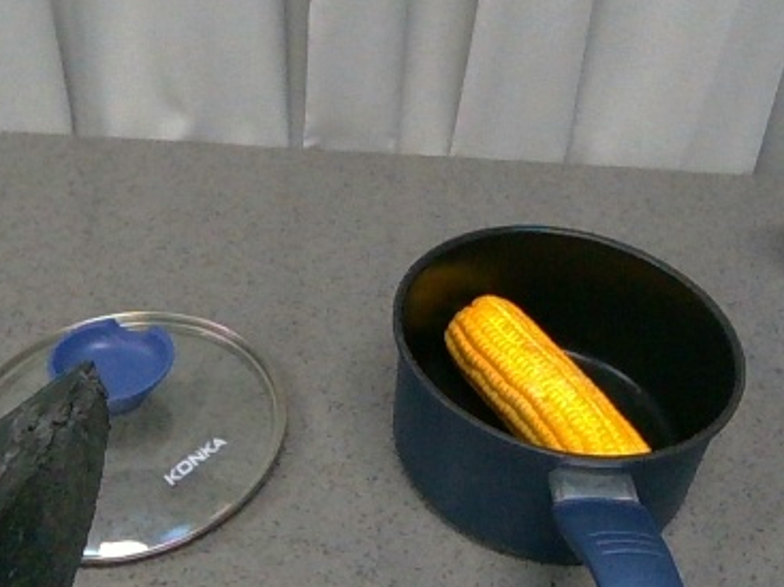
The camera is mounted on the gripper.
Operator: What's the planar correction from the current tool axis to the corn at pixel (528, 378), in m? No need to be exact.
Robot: You'd move 0.06 m to the right and 0.20 m down.
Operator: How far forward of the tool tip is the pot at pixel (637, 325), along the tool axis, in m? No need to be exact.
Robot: Around 0.32 m forward.
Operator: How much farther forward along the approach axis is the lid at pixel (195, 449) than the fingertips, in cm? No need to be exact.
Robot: 25 cm or so.
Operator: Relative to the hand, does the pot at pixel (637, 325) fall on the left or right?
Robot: Looks like right.
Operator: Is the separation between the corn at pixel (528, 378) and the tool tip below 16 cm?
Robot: no
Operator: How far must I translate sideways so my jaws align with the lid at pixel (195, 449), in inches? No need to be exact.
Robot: My estimate is 4 in to the left.
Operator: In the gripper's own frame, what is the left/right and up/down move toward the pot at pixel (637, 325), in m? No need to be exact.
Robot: Aligning the claw with the pot at pixel (637, 325) in gripper coordinates takes 0.14 m to the right and 0.22 m down.
